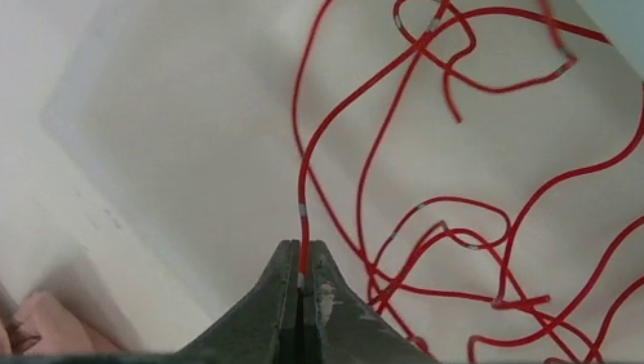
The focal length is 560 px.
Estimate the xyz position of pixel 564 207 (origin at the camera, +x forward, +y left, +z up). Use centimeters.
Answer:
(17.2, -7.4, -0.8)

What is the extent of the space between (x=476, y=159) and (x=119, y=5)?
14.6 centimetres

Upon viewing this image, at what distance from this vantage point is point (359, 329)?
0.09 meters

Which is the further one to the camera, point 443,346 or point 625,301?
point 443,346

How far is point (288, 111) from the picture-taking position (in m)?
0.20

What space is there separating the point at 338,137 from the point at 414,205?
0.04 meters

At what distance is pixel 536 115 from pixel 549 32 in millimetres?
24

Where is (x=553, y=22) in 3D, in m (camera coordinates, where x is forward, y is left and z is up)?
(0.152, -0.063, 0.043)

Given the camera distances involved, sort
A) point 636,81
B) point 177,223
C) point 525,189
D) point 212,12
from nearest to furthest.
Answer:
point 636,81, point 525,189, point 212,12, point 177,223

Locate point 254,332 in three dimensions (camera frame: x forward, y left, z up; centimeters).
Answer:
(8.5, 1.0, -2.3)

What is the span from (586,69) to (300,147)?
97 millimetres

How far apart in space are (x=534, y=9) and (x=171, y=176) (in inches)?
6.16

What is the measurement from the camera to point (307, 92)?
0.633 ft

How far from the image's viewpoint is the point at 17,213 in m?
0.30

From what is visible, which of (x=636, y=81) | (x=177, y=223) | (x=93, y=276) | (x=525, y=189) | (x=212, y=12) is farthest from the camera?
(x=93, y=276)

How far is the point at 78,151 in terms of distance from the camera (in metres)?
0.26

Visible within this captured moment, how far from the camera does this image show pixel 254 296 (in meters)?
0.10

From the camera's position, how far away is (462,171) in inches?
7.14

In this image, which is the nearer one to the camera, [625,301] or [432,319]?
[625,301]

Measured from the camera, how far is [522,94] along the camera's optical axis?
0.16m

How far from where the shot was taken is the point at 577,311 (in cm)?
18.4

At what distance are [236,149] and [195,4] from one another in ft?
0.18

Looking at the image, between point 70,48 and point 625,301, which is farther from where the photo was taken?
point 70,48
